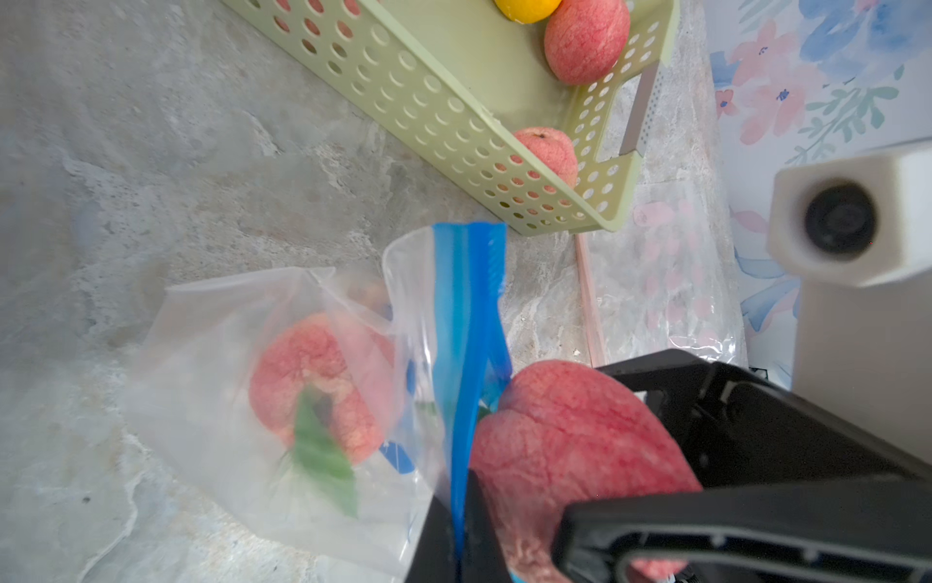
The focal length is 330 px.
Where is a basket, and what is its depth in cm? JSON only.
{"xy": [435, 65], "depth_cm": 15.2}
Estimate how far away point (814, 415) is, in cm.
10.3
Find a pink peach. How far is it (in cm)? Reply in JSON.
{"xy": [590, 25], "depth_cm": 24.9}
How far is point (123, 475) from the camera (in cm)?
15.4
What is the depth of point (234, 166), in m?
0.178
